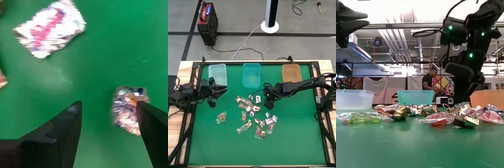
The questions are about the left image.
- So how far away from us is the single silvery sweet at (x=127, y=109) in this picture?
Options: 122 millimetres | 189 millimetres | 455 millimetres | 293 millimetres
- 122 millimetres
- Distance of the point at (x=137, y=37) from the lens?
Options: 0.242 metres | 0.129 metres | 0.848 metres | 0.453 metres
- 0.129 metres
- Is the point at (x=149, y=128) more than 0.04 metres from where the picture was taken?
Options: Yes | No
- Yes
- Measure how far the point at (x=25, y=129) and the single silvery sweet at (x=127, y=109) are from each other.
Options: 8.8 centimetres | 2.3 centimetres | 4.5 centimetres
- 8.8 centimetres
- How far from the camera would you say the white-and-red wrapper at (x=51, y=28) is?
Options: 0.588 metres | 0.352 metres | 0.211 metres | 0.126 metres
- 0.126 metres
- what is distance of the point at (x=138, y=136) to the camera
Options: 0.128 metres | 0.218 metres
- 0.128 metres
